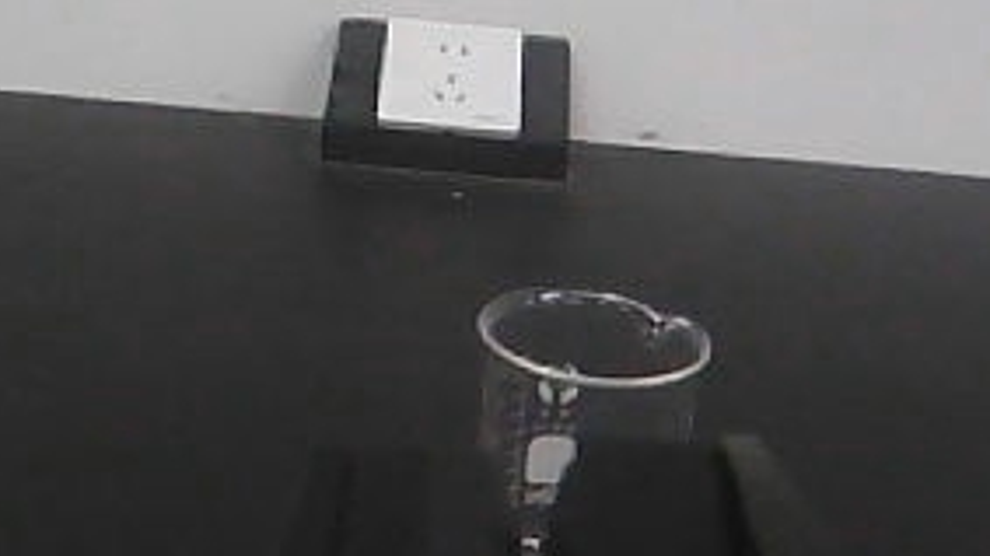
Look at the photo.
the white wall socket grip opening ... 83 millimeters.
